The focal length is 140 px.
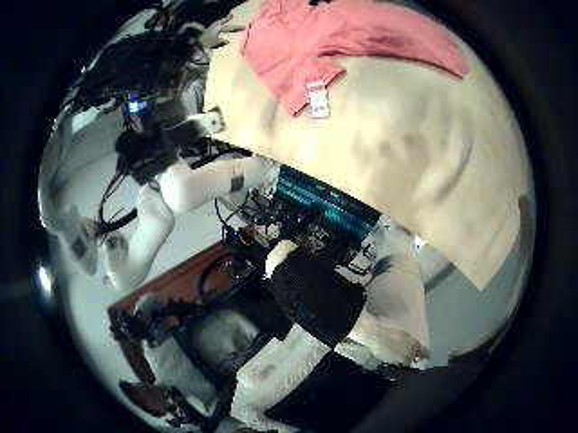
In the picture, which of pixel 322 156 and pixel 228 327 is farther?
pixel 228 327

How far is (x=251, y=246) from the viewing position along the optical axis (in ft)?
0.747

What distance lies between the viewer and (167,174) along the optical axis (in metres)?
0.231

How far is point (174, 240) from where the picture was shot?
4.759 ft

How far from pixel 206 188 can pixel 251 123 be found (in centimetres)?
25.0

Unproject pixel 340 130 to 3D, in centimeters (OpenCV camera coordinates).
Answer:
(11.6, -17.0, 24.4)

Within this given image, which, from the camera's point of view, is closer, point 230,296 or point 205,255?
point 230,296

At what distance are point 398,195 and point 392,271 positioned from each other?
15.0cm

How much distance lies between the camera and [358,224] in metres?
0.344

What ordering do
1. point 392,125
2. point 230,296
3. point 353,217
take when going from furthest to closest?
1. point 230,296
2. point 353,217
3. point 392,125

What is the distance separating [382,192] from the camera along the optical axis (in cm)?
24.0

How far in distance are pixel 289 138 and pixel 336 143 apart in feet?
0.401

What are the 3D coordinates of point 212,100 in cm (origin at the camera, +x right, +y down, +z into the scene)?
(-31.6, -49.4, 44.0)

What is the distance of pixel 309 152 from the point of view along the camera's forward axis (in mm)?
306

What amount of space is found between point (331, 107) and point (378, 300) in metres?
0.361

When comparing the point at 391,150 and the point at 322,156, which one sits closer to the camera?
the point at 391,150

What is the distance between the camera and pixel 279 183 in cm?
46.0

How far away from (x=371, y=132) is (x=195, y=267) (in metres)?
1.911

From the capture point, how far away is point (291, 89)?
0.838ft

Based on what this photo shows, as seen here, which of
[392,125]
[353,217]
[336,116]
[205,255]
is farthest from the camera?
[205,255]

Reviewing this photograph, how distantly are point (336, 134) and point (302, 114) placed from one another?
97mm

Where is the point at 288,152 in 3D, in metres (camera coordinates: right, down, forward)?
(0.010, -0.159, 0.341)

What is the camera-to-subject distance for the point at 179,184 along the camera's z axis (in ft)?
0.773
